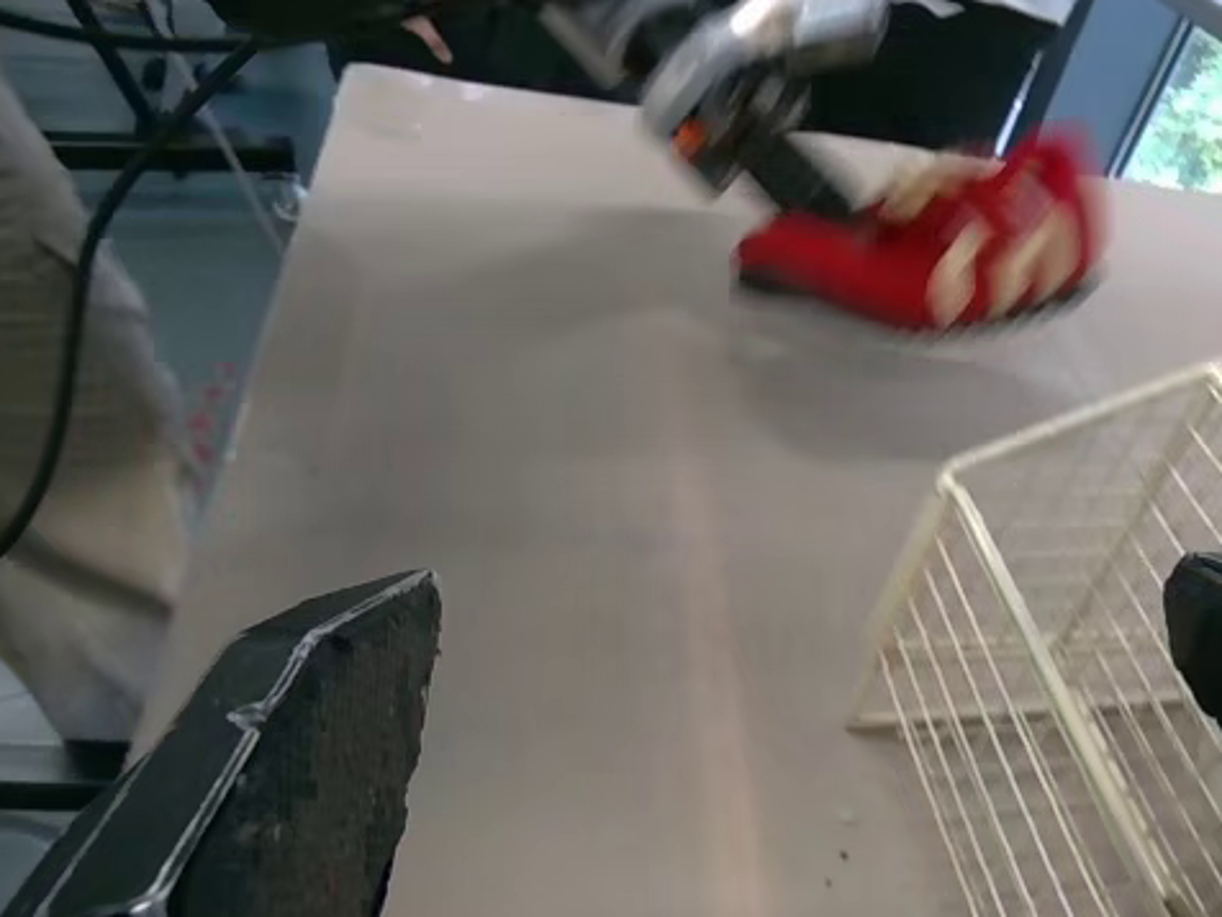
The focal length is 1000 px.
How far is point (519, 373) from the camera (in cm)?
41.5
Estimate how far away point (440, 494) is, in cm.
35.7
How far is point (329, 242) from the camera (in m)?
0.460
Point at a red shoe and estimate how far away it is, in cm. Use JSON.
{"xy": [971, 242], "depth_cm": 40.4}
